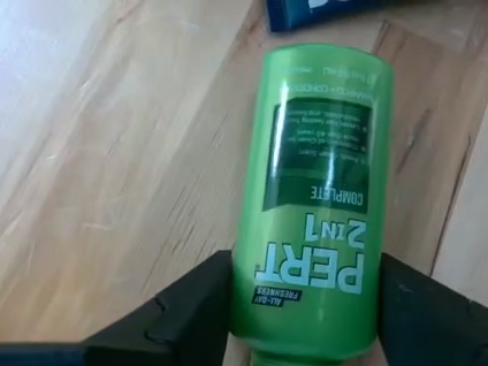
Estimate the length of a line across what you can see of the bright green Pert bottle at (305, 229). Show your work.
Actual size ≈ 3.8 cm
Opposite edges: (238, 225), (383, 235)
Size in the image = sqrt((383 - 238)^2 + (235 - 225)^2) = 145 px
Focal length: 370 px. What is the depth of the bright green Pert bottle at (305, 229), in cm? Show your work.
Distance from the camera = focal length * actual size / size in the image = 370 * 3.8 / 145 = 9.7 cm
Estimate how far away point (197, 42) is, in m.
0.121
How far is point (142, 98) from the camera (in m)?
0.117
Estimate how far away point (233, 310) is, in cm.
9.5
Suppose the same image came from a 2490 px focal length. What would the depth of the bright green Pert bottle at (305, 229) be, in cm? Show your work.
Distance from the camera = focal length * actual size / size in the image = 2490 * 3.8 / 145 = 65.3 cm
